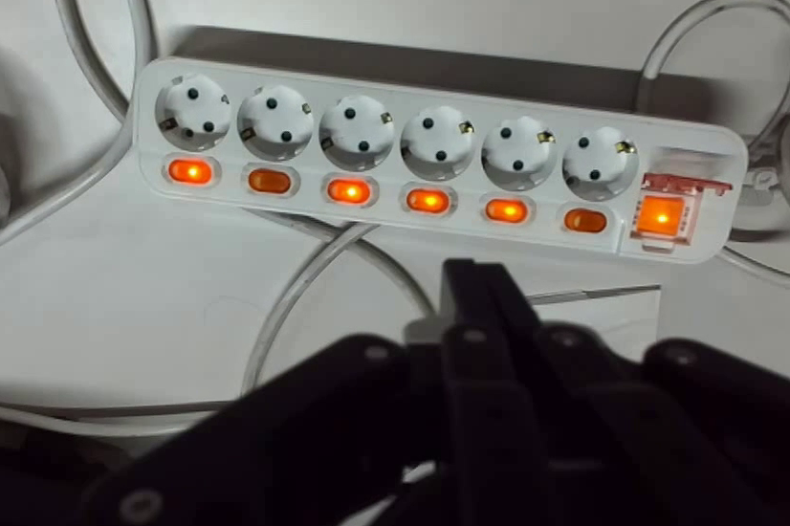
[request] Moving the end rocker horizontally to reach the large switch: right or left?
[reply] right
[request] Compared to the large switch, does the power strip lie to the left or the right in this wrist-camera image?
[reply] left
[request] Suppose the fingers open to 1 inch. Is the power strip narrow enough to slip between them? Write 1 for yes and 0 for no.
[reply] 0
